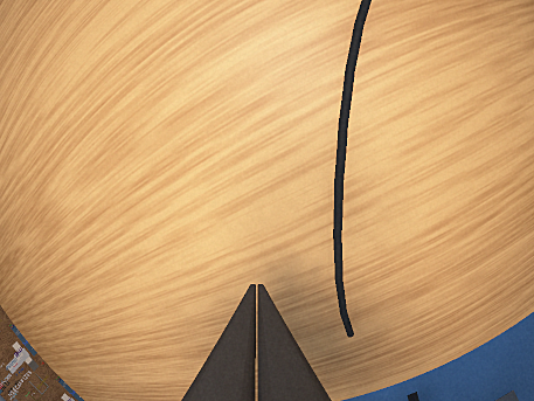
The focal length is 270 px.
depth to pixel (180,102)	6.6 inches.
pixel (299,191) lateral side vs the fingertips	Right.
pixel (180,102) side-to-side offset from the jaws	Left 2.0 inches.
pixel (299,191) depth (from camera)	6.9 inches.
